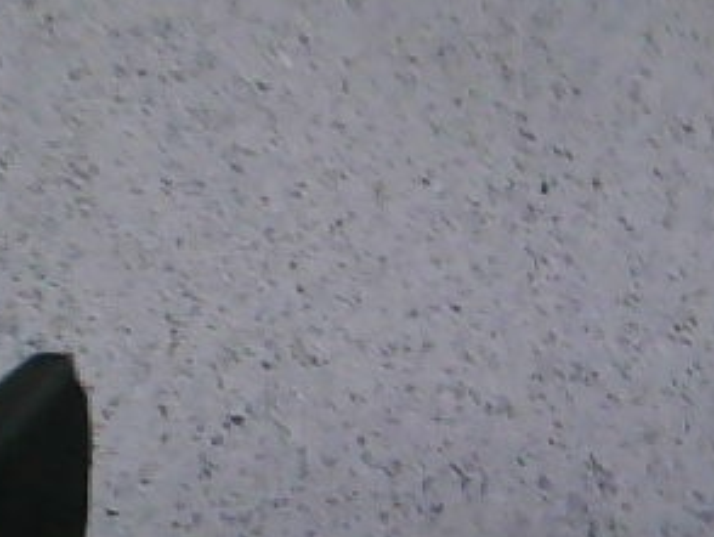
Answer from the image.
Input: Depth to the spot at (290,462), please.
Output: ~11.8 in
Input: How far away from the viewer does the spot at (227,120) sit?
Output: ~13.7 in
Input: Determine whether the spot at (613,278) is positioned farther from the camera than the spot at (253,13). (Y/N)
Output: N
Input: Does the spot at (479,492) sit beyond the 20 in mark from the camera? (Y/N)
Output: N
Input: camera to the spot at (584,205) distance pls
Output: ~12.9 in
Input: Find the distance between the spot at (307,275) and the camera.
Output: ~12.7 in
